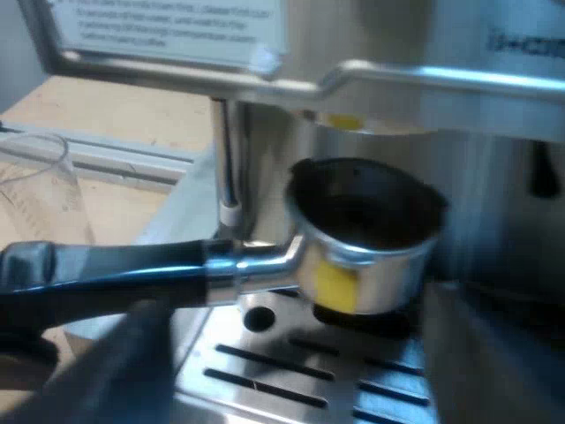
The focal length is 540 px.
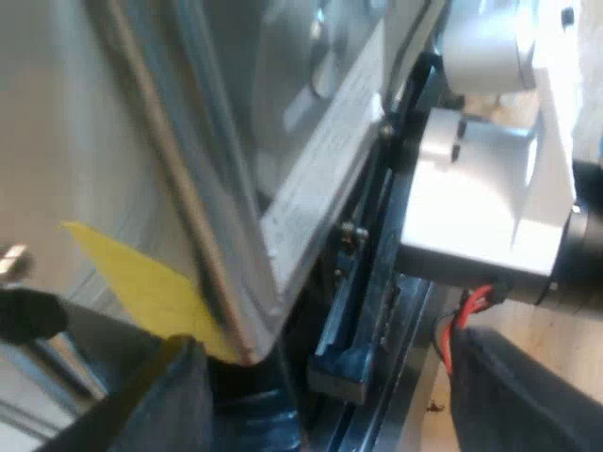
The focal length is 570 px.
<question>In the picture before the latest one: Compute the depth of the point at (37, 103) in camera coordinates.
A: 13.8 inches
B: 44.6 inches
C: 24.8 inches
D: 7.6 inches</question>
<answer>C</answer>
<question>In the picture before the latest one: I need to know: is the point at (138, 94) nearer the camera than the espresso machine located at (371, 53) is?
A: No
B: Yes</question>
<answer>A</answer>
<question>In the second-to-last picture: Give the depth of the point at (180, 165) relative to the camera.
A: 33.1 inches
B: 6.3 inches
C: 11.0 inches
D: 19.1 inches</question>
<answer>D</answer>
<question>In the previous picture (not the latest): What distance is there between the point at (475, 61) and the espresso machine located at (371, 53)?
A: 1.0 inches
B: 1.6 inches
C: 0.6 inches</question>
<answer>A</answer>
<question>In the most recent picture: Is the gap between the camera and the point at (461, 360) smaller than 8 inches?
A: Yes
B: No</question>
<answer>A</answer>
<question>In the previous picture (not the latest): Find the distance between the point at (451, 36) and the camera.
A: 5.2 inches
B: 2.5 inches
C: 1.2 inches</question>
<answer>A</answer>
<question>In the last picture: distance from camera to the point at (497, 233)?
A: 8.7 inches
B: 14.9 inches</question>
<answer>A</answer>
